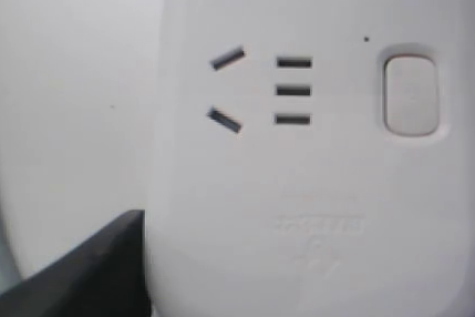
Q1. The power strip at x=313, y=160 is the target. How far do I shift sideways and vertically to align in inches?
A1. 0.0 left, 1.1 up

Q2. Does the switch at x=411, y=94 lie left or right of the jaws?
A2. right

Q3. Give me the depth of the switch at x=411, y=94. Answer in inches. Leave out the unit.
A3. 4.4

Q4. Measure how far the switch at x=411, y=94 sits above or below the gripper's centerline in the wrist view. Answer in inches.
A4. 1.5 up

